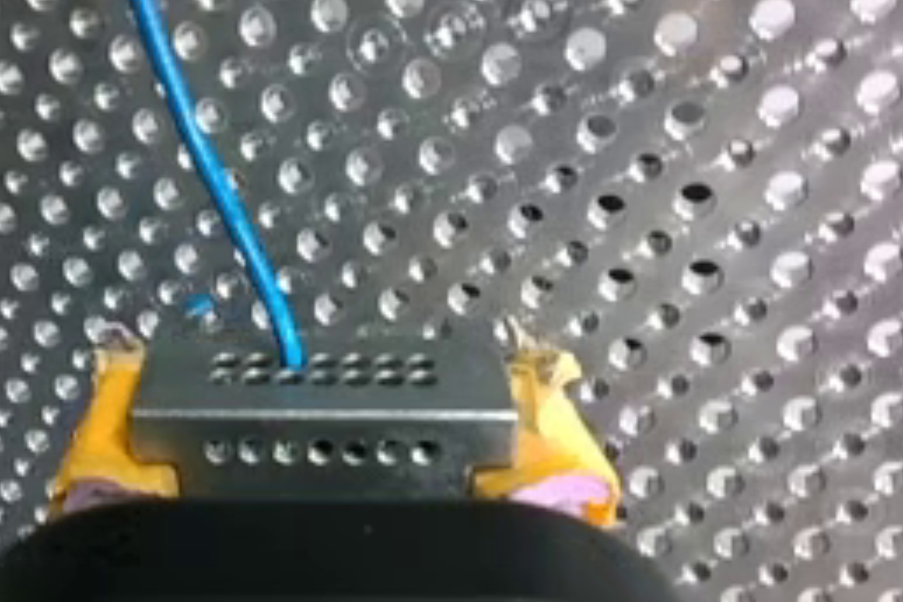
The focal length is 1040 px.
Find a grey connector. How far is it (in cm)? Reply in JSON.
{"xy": [313, 428], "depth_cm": 11.5}
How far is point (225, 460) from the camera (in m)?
0.118
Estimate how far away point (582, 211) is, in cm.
26.4
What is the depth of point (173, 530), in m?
0.086
